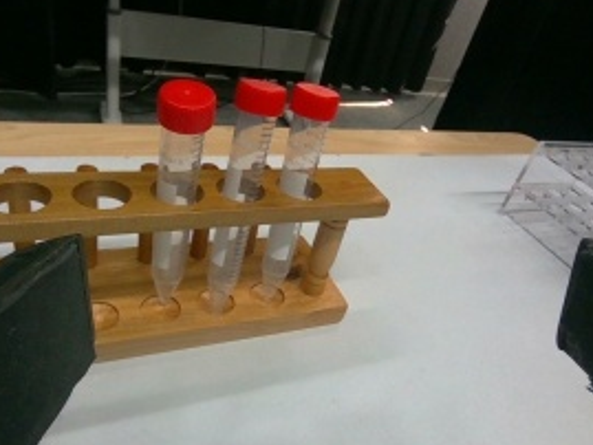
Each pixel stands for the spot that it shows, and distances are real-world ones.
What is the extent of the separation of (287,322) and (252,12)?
79.06 inches

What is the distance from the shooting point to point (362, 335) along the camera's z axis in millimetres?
280

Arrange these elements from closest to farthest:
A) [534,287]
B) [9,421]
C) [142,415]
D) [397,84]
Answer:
1. [9,421]
2. [142,415]
3. [534,287]
4. [397,84]

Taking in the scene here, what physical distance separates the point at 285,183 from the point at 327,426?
0.12 meters

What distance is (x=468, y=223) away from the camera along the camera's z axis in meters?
0.42

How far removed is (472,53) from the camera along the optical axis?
58.53 inches

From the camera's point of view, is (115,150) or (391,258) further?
(115,150)

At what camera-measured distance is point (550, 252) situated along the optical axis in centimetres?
41.5

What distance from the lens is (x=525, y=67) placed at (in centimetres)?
141.8

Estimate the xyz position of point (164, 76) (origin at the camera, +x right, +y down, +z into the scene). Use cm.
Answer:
(-57.8, -63.8, 208.3)

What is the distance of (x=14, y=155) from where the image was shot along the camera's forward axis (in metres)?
0.38

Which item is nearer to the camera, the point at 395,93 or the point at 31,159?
the point at 31,159

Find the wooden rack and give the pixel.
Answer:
(100, 208)

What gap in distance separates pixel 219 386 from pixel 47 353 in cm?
16.8

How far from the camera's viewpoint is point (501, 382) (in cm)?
27.7

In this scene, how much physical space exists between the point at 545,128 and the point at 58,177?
4.815ft

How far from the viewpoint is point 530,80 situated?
1428 mm

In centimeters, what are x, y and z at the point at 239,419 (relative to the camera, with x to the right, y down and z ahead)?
(-2.7, 9.1, 21.7)
